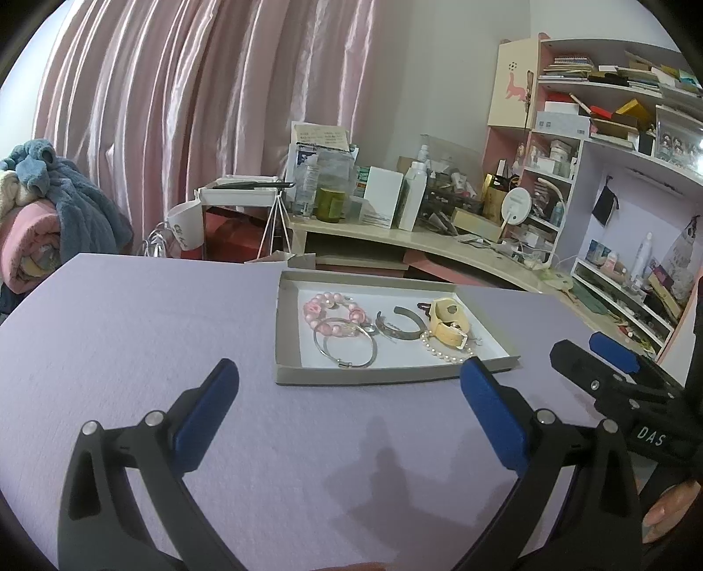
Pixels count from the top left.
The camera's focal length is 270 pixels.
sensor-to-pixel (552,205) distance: 0.852 m
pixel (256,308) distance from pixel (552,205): 1.152 m
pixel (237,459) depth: 0.160 m
